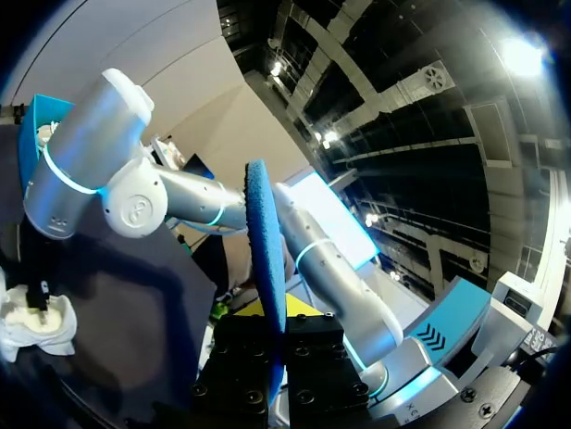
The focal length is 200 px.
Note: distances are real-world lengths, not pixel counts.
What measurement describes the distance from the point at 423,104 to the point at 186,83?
4.082m

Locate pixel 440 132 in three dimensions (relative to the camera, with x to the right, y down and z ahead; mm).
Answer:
(3136, -1690, 2784)

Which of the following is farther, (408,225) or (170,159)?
(408,225)

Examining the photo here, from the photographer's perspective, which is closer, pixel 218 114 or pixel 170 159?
pixel 170 159

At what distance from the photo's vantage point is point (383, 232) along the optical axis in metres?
6.621

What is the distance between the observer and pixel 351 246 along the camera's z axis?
63.46 inches

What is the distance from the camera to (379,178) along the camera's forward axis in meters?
5.339

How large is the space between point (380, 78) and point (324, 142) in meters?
3.392

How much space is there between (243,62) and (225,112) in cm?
473.6

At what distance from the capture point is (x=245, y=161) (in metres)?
2.202

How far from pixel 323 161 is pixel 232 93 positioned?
5.284m

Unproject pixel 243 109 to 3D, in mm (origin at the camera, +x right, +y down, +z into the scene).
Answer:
(-513, -1310, 2165)

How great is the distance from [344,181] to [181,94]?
570.4 cm

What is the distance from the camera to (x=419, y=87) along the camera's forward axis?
2.460m

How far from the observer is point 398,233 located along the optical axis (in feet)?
19.567

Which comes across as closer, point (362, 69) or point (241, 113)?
point (241, 113)

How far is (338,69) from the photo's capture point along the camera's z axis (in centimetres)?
372.5

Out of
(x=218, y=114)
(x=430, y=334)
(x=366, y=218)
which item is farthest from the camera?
(x=366, y=218)

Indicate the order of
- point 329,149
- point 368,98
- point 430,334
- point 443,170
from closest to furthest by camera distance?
point 430,334
point 443,170
point 368,98
point 329,149

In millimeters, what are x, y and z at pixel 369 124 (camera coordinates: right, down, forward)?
(2198, -2348, 4398)

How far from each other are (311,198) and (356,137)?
426.3cm

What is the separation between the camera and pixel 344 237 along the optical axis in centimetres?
165.5

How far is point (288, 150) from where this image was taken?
2.219m
